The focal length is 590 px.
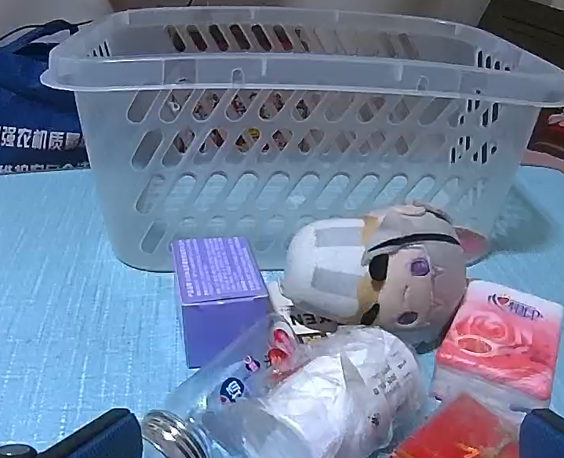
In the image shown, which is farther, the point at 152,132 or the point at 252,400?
the point at 152,132

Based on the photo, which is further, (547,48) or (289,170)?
(547,48)

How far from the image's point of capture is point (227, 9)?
412 mm

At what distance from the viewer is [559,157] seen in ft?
3.221

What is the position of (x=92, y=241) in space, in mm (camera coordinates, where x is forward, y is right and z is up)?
(367, -123, -6)

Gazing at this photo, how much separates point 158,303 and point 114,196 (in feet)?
0.207

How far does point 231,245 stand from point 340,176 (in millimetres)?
70

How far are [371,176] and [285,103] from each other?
64 mm

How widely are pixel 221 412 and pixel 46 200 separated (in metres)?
0.281

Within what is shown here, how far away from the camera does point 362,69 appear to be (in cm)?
26.4

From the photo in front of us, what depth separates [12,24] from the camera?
2.891 feet

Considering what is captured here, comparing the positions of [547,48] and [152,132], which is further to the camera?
[547,48]

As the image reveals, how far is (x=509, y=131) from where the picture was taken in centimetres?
30.2

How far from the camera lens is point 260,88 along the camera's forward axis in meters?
0.264

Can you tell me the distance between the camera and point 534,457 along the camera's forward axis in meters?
0.120

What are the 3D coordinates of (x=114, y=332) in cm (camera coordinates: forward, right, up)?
(29.0, -8.7, -5.2)

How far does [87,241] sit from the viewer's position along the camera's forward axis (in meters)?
0.367

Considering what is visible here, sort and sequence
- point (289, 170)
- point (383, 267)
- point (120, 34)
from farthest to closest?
point (120, 34)
point (289, 170)
point (383, 267)

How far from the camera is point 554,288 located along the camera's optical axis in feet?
1.100

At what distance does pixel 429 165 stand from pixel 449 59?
15.3cm

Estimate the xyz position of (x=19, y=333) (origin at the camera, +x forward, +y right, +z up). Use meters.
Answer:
(0.283, -0.139, -0.052)

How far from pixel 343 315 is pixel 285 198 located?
8.6 cm

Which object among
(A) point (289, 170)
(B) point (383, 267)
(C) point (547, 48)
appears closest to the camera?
(B) point (383, 267)
